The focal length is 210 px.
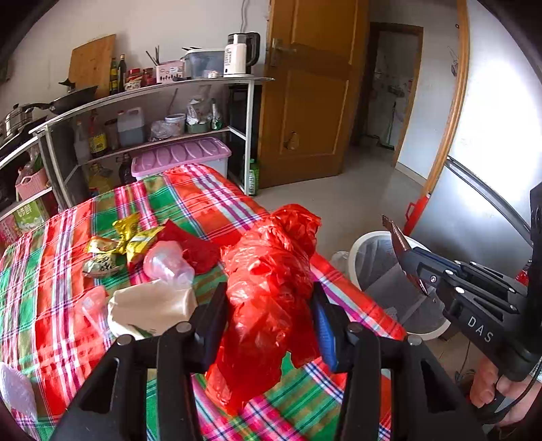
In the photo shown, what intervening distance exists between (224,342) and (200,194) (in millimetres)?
299

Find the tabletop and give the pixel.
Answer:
[51,271]

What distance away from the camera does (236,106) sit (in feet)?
3.582

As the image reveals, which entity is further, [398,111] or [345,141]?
[398,111]

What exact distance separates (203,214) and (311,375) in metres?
0.255

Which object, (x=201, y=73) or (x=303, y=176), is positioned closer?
(x=201, y=73)

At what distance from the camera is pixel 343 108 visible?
123.7 cm

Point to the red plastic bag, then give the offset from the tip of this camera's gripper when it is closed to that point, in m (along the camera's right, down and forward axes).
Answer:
(271, 271), offset (0.002, -0.018, -0.039)

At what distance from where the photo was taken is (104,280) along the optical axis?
19.5 cm

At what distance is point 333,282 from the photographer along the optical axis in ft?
0.753

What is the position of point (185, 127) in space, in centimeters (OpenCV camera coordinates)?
(-48.7, -62.2, 105.1)

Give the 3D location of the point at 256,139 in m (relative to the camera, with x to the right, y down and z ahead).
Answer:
(-0.069, -0.570, 1.181)

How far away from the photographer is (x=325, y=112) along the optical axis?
119.9cm

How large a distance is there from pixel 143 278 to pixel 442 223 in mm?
854

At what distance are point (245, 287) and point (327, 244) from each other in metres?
0.999

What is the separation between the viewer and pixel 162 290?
17.0cm

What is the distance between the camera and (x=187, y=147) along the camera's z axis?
105.5 cm

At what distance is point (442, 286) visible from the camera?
94mm

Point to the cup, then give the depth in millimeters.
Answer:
[168,263], 181 millimeters

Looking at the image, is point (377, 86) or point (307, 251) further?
point (377, 86)
